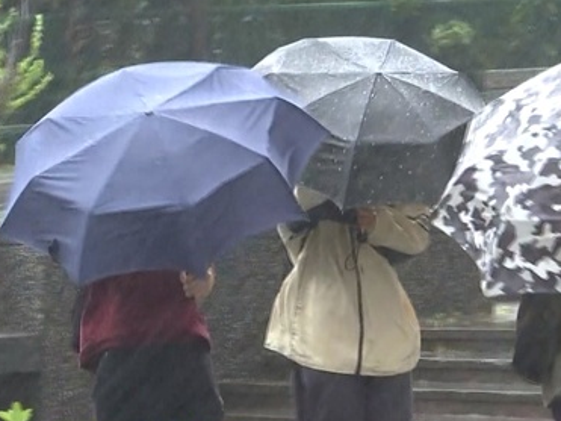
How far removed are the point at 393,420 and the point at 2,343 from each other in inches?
281

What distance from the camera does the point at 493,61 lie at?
26.2 metres

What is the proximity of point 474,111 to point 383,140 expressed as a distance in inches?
21.9

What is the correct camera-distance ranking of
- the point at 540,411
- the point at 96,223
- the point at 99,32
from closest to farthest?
the point at 96,223
the point at 540,411
the point at 99,32

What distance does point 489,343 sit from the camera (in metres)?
21.9

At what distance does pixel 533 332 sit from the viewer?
39.8 feet

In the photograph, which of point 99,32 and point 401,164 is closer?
point 401,164

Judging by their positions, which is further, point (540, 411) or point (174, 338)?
point (540, 411)

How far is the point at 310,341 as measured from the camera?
12727mm

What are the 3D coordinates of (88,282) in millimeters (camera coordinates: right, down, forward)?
(-579, 216, 11305)

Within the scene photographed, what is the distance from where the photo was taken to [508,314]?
923 inches

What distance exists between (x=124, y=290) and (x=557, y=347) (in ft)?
4.64

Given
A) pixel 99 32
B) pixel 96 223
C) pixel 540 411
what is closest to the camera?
pixel 96 223

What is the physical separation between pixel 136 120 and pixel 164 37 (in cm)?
1465

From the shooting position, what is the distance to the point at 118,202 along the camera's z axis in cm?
1115

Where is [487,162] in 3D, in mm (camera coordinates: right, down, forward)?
(647, -149, 11704)

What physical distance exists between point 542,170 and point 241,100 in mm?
996

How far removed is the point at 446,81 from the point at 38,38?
1136cm

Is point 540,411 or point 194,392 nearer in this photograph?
point 194,392

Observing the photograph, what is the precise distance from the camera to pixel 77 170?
1134 cm

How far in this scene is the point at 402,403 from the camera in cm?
1293

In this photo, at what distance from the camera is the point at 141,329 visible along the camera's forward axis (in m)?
12.1

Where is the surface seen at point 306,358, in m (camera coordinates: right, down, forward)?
(0.09, 0.50, 12.74)
